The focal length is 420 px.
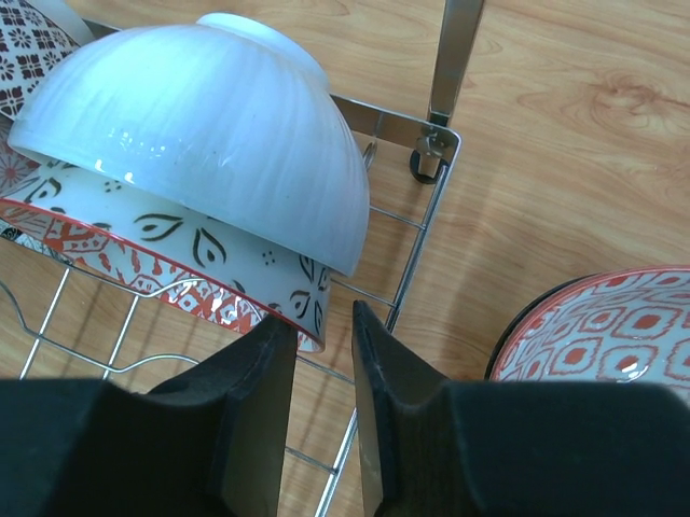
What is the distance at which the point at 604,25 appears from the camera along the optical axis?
0.239 meters

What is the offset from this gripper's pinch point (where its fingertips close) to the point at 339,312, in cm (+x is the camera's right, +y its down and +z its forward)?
(0.5, 1.3, 8.8)

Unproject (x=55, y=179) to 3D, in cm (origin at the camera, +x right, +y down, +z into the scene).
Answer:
(-7.4, -2.0, 10.8)

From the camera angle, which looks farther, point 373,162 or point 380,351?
point 373,162

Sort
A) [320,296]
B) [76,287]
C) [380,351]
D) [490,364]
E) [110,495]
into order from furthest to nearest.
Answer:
[76,287] > [490,364] > [320,296] > [380,351] > [110,495]

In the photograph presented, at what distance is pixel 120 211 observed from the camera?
100 millimetres

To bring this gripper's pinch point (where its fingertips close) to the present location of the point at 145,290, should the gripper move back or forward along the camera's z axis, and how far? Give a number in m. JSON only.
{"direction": "forward", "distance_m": 0.047}

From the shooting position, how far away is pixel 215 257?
0.104 m

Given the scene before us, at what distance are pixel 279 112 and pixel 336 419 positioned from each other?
17.6 cm

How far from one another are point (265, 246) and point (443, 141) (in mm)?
92

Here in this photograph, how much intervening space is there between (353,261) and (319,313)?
0.020 meters

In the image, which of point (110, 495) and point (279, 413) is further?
point (279, 413)

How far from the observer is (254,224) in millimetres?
103

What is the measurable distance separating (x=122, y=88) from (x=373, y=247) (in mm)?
160

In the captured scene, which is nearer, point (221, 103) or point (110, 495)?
point (110, 495)

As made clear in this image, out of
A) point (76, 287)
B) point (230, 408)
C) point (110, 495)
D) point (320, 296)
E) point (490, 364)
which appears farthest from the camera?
point (76, 287)

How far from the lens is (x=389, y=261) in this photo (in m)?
0.237

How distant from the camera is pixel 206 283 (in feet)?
0.666

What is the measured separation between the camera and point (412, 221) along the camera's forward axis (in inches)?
9.38

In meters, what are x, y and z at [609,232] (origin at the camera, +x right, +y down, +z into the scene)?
(0.146, -0.013, 0.226)

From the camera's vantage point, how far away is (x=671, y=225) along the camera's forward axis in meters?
0.223

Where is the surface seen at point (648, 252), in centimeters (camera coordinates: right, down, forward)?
(16.5, -0.2, 22.3)

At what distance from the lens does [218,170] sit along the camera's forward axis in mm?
99

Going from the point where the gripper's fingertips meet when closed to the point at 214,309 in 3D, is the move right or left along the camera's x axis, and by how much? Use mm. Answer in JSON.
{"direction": "left", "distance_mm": 56}

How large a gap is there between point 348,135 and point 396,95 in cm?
13.1

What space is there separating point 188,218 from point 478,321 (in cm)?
17.4

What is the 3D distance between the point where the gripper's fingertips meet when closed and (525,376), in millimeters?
92
